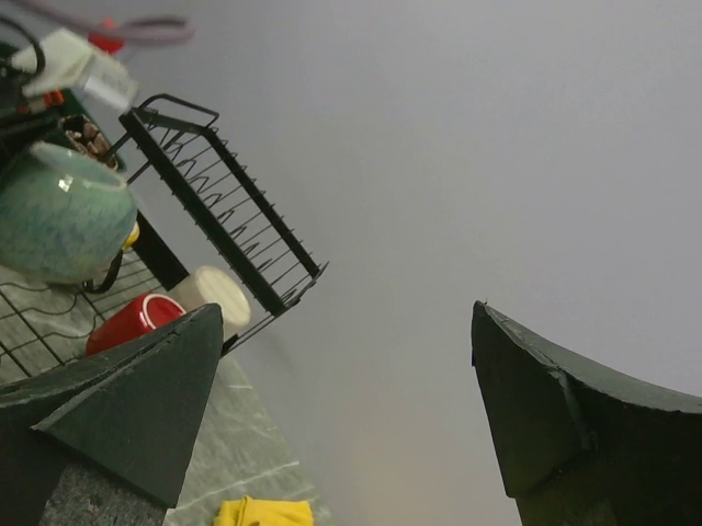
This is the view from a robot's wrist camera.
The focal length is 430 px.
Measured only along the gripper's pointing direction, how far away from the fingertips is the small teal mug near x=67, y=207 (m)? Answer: 0.146 metres.
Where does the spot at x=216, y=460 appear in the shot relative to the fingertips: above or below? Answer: In the shot, the spot at x=216, y=460 is below the fingertips.
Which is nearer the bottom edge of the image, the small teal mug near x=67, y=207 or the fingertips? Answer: The fingertips are nearer the bottom of the image than the small teal mug near x=67, y=207.
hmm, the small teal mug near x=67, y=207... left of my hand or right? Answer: It's left for the small teal mug near x=67, y=207.
